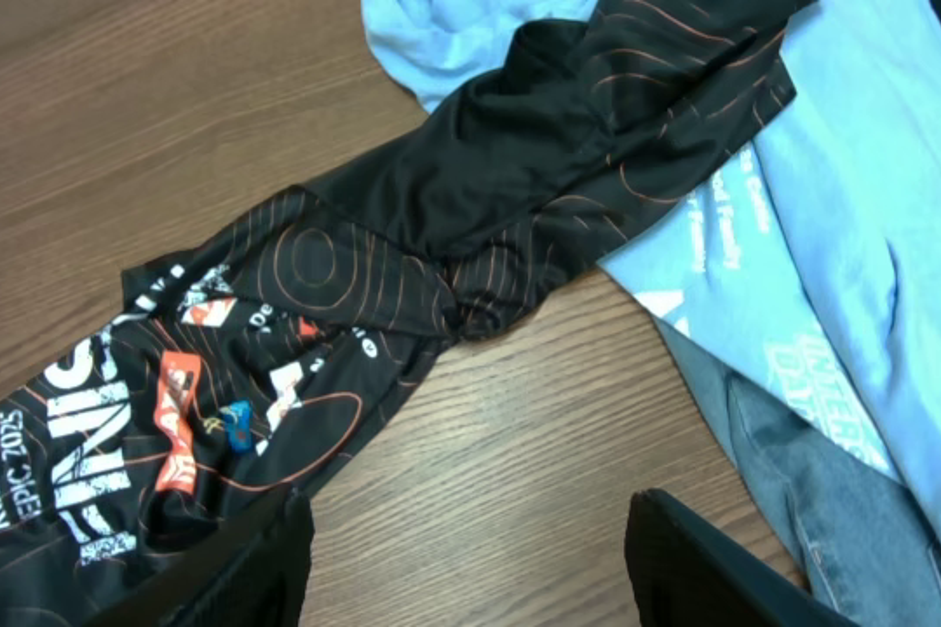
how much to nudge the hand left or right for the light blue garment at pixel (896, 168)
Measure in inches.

right by 9.7 inches

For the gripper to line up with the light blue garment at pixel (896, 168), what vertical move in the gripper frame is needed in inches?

up by 0.5 inches

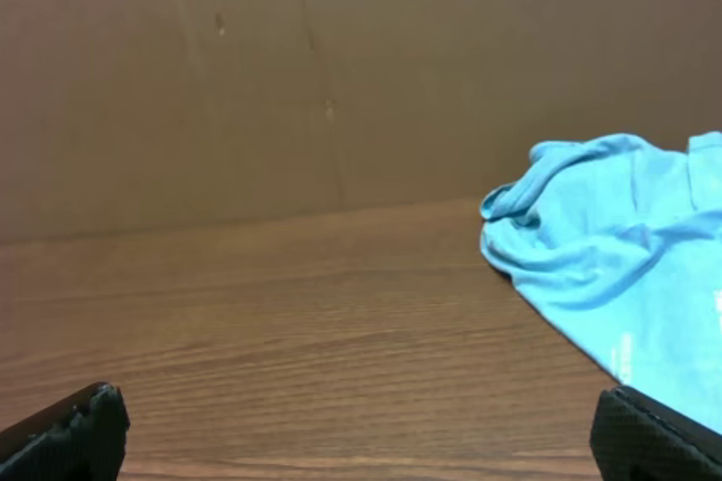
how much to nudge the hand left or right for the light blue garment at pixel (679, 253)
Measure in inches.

right by 9.2 inches

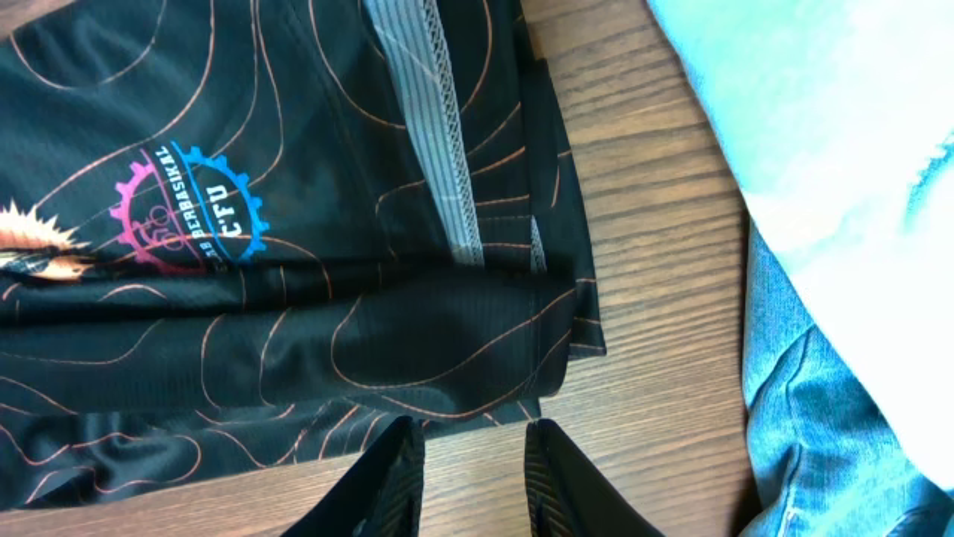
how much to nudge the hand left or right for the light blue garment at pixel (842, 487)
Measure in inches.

right by 6.1 inches

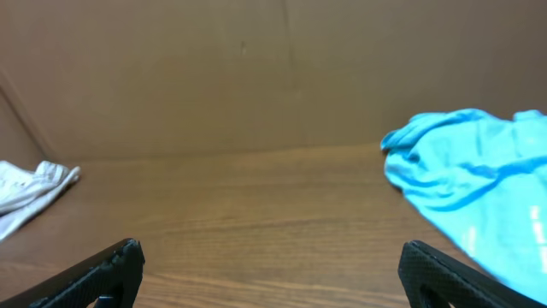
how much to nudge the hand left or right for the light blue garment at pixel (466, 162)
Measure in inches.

right by 11.0 inches

